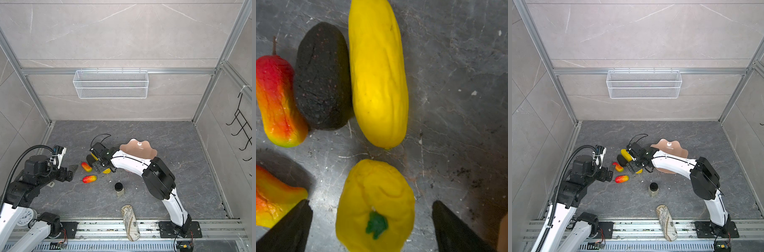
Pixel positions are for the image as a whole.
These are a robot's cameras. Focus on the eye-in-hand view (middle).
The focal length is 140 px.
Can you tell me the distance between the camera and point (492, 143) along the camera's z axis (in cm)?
16.3

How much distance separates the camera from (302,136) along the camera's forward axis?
13.2cm

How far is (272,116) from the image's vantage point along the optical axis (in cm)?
12.2

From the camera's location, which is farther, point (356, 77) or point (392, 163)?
point (392, 163)

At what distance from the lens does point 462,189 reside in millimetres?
161

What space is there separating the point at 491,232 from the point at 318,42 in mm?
250

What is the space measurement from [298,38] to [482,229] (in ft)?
0.929

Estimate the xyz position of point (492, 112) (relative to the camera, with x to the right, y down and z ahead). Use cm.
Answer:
(12.1, -1.4, 16.3)

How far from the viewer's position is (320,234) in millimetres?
153

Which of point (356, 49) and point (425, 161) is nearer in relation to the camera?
point (356, 49)

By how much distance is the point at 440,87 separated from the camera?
6.28 inches

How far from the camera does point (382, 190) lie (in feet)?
0.326

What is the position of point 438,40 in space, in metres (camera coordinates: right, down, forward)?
(0.062, -0.088, 0.159)

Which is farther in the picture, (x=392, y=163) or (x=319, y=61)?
(x=392, y=163)

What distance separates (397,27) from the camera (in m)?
0.119

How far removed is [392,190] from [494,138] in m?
0.134

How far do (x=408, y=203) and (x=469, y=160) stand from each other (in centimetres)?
9.8

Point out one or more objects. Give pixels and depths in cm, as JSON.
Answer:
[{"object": "stubby yellow fruit", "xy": [375, 191], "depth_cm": 9.8}, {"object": "bench", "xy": [484, 87], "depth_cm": 16.3}]
